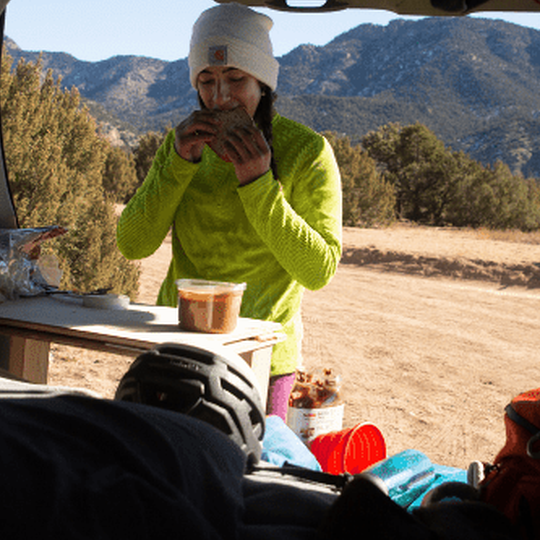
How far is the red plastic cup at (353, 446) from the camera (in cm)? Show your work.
Edge pixels: (316, 459), (384, 441)
Actual size ≈ 16.9 cm
Apparent size = sqrt((384 - 316)^2 + (459 - 441)^2) = 70 px
Focal length ≈ 830 px
Distance = focal length * actual size / apparent size = 830 * 16.9 / 70 = 200.4 cm
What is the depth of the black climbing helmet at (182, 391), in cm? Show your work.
Edge pixels: (119, 382), (262, 453)
Actual size ≈ 28.2 cm
Apparent size = sqrt((262 - 119)^2 + (453 - 382)^2) = 160 px
Distance = focal length * actual size / apparent size = 830 * 28.2 / 160 = 146.3 cm
